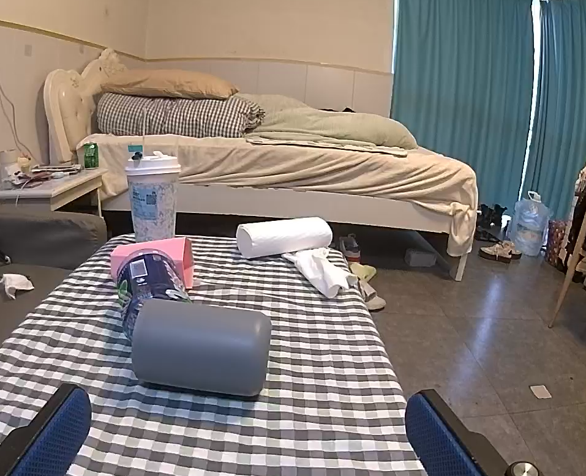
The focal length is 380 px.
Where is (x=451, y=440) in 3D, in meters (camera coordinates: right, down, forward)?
(0.041, 0.049, 0.078)

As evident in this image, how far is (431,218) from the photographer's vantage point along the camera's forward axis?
1743 millimetres

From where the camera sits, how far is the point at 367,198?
1.714 metres

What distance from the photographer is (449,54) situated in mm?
2972

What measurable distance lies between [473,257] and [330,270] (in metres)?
2.120

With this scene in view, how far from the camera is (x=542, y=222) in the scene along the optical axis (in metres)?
2.431

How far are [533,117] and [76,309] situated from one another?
4.098m

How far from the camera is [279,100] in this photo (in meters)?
2.442

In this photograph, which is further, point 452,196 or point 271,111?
point 271,111

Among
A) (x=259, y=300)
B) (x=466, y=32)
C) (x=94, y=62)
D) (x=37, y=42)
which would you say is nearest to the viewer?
(x=259, y=300)

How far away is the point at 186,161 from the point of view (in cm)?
165.3

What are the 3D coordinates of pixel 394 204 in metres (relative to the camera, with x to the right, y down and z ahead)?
(0.474, -0.161, 1.726)

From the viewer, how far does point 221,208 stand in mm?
1695

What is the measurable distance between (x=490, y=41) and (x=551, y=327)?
2806 millimetres

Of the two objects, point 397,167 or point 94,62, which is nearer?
point 397,167

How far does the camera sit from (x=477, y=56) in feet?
9.767

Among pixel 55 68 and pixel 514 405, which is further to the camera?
pixel 55 68

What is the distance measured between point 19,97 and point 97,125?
555mm

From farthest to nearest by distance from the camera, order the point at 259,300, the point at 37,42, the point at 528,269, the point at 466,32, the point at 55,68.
the point at 466,32 > the point at 528,269 > the point at 55,68 > the point at 37,42 > the point at 259,300

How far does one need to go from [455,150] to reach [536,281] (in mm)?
1617

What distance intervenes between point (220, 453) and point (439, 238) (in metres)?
1.997

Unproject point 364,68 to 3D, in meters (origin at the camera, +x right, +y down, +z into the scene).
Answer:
(0.637, -1.466, 3.002)

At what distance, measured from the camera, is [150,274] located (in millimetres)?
340
